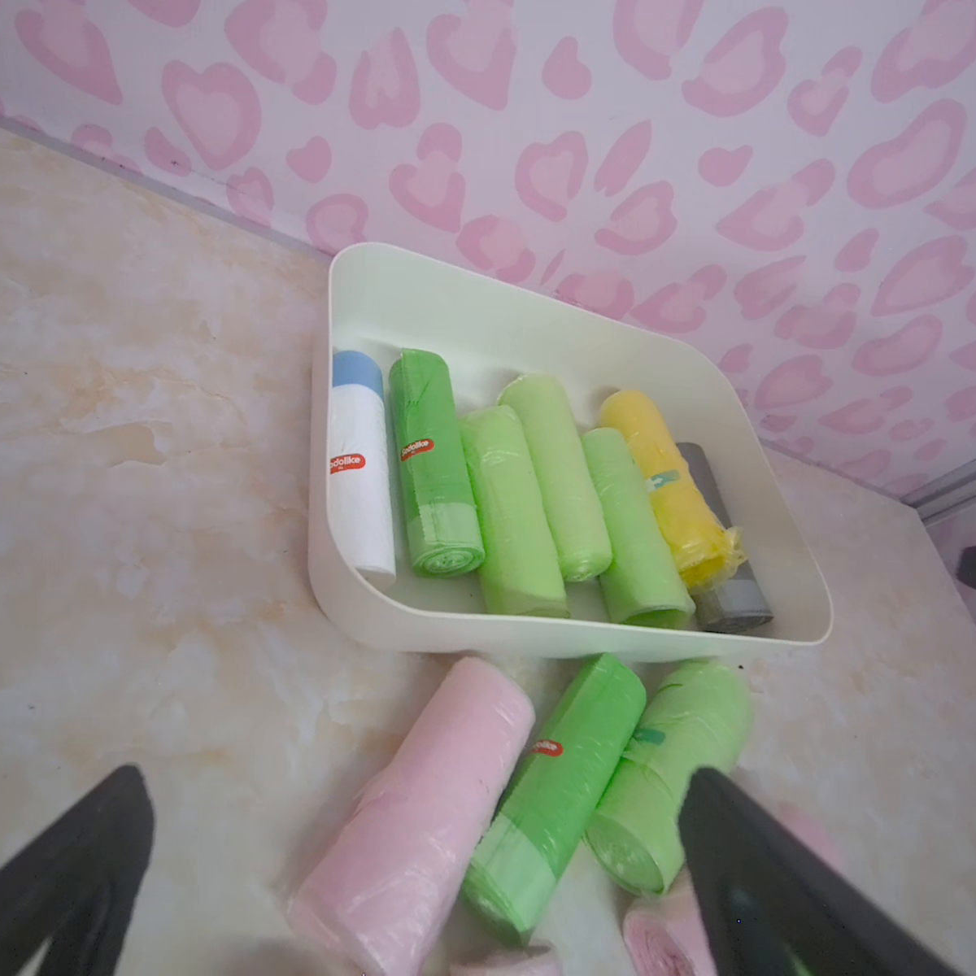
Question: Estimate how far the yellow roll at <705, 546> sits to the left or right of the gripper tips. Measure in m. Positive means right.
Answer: +0.20

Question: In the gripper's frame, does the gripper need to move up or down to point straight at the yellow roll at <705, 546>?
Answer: down

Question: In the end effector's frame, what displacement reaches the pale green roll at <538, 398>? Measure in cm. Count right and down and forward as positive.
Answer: [+9, +4, +33]

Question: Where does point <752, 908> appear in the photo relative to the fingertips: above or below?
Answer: Below.

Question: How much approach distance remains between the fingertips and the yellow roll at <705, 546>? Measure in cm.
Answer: 26

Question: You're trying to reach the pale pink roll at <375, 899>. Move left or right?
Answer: left

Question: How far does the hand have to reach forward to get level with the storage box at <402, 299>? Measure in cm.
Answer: 36

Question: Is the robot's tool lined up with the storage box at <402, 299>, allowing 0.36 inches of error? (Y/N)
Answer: N.

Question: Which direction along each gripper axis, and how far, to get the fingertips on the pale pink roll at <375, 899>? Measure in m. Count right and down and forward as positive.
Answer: [-0.02, +0.15, +0.06]

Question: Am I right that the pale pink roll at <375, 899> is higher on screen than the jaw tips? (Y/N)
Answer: N.

